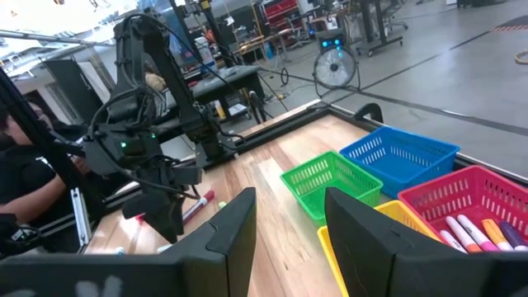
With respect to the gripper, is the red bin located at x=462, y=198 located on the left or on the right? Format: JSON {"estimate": "right"}
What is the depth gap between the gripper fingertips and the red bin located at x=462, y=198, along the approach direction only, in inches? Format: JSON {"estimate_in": 8}
